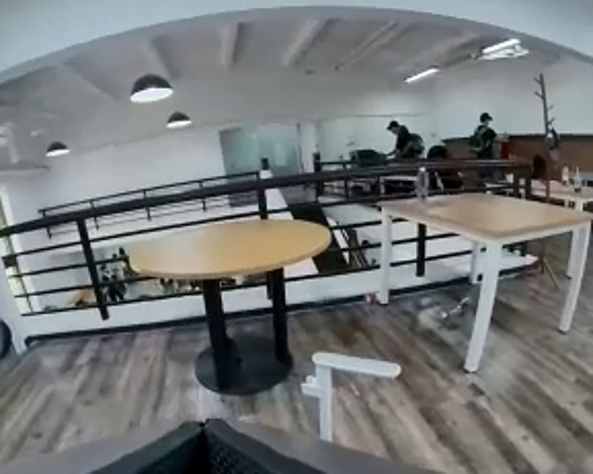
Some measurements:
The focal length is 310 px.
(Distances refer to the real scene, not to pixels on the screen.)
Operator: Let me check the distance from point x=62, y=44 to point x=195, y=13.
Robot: around 0.9 m
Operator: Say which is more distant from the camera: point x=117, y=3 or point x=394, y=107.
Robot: point x=394, y=107
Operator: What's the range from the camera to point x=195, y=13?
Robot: around 1.7 m
